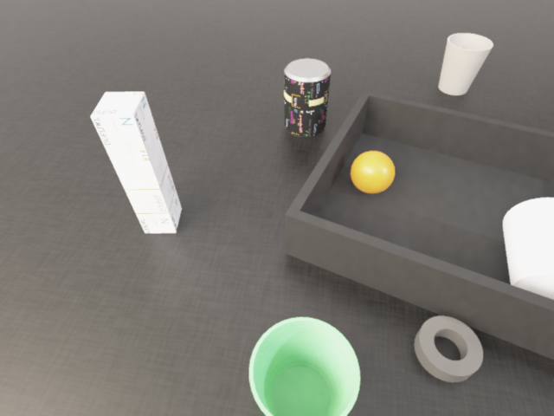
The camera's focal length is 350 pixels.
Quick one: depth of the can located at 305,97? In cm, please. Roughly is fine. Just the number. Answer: 56
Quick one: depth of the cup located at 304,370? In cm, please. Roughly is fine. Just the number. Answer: 35
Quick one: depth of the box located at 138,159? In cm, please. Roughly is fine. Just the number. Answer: 39
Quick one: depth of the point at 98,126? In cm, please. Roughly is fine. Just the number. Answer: 35
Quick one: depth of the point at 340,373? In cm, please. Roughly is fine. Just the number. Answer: 31
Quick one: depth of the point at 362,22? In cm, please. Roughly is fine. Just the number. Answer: 97
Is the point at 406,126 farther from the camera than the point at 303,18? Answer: no
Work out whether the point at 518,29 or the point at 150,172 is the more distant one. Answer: point at 518,29
